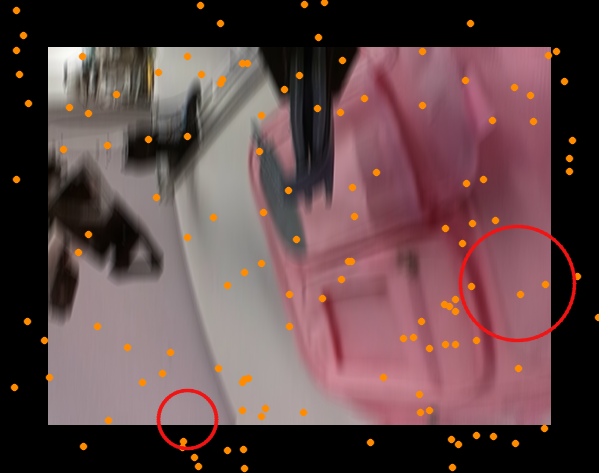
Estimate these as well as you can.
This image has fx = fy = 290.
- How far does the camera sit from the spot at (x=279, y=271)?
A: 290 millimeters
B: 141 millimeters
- A
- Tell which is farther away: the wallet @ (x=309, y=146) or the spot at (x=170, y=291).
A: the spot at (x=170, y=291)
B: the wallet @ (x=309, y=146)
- A
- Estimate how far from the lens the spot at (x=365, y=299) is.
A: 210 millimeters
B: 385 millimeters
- A
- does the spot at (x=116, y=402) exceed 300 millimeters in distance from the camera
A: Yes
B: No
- A
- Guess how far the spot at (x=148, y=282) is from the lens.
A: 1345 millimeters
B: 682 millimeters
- B
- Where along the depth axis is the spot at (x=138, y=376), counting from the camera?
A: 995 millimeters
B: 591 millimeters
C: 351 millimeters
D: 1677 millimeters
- B
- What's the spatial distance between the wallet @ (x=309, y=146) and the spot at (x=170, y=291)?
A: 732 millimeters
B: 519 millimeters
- A
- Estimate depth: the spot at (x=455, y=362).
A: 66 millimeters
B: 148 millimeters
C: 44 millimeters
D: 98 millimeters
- B
